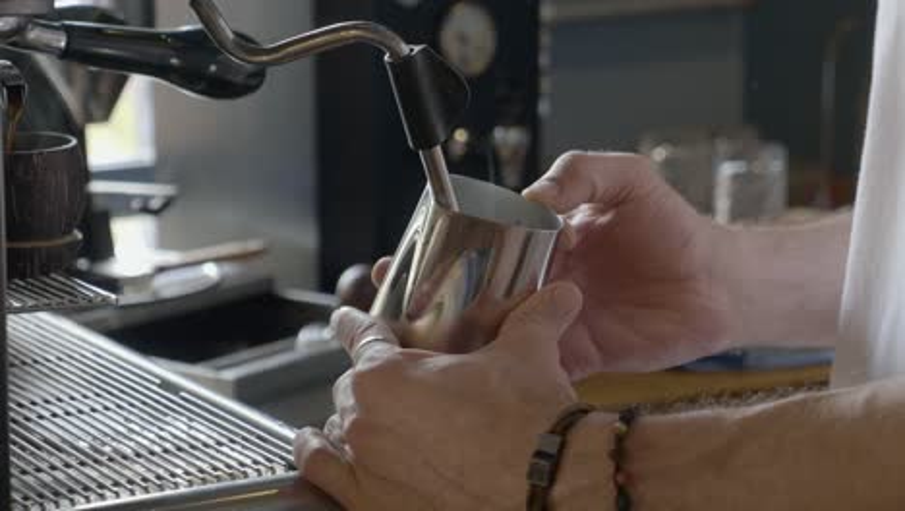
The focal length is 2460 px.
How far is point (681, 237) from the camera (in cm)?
159.5
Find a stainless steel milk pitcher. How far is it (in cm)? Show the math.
Location: (465, 266)
Edges: (397, 331), (538, 204)
Span in the image = sqrt((538 - 397)^2 + (331 - 204)^2) = 190 px
Actual span: about 10.5 cm
Depth = focal length * actual span / span in the image = 2460 * 10.5 / 190 = 135.9 cm
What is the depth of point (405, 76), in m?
1.331
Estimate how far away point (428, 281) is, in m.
1.354
